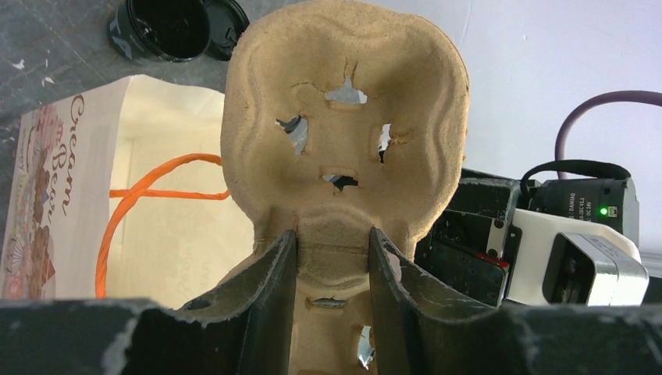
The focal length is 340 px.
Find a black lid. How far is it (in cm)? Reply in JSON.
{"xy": [228, 19], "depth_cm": 51.2}
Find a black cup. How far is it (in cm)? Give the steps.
Position in the image: (159, 27)
Edge pixels: (109, 31), (209, 31)
Apparent size = 209 − 109 = 100 px
Real size ≈ 10.8 cm
Distance = focal length × real size ÷ apparent size = 340 × 10.8 ÷ 100 = 36.7 cm
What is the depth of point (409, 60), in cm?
15.3
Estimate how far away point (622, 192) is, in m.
0.216
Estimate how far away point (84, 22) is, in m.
0.385
